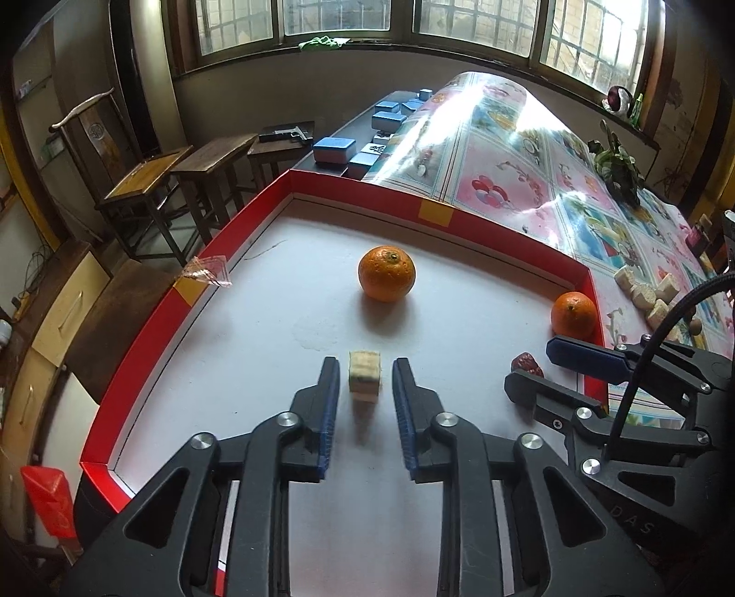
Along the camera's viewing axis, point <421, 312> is 17.0 centimeters out.
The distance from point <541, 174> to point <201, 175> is 110.5 centimeters.
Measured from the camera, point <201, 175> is 89.7 centimeters away.
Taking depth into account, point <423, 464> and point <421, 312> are 11.3 centimeters apart.
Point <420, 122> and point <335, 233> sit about 21.2 centimeters from each other.
